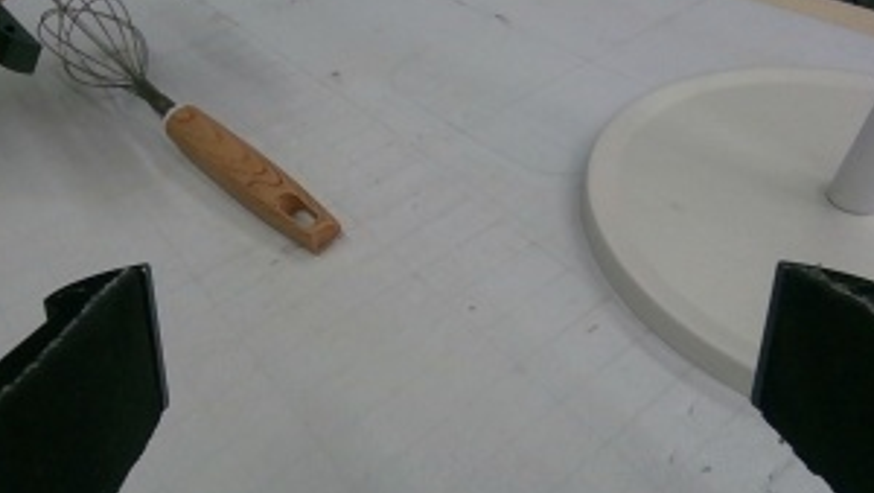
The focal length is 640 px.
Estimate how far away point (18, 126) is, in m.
0.364
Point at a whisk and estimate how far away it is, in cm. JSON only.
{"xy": [88, 33], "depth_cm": 43.9}
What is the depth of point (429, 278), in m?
0.255
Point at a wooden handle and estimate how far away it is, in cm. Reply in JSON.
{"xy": [263, 188], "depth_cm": 27.9}
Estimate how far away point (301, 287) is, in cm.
25.7
